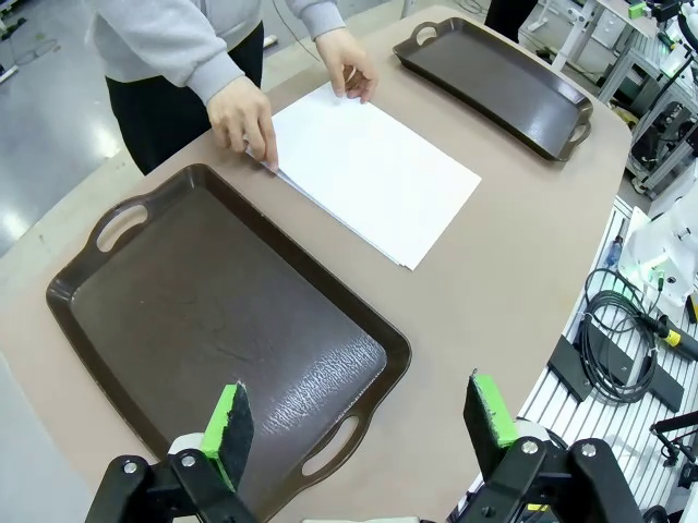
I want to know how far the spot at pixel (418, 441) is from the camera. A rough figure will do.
16 in from the camera.
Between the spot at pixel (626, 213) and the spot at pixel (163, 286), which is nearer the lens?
Pretty sure it's the spot at pixel (163, 286).
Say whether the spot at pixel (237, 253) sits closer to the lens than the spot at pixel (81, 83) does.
Yes
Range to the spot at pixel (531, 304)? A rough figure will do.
Depth: 20 in.
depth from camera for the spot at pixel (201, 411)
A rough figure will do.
It's about 16 in away.
